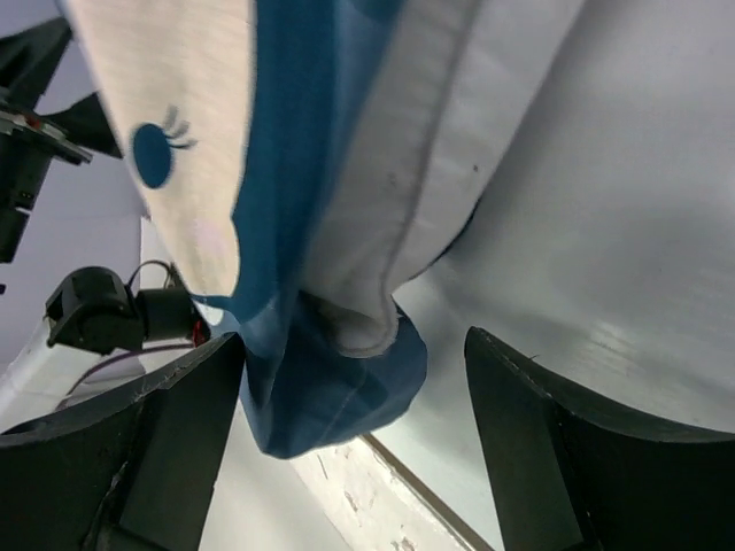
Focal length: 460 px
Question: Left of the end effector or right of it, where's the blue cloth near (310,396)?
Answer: For the blue cloth near (310,396), it's left.

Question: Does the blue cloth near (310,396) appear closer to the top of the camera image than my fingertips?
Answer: No.

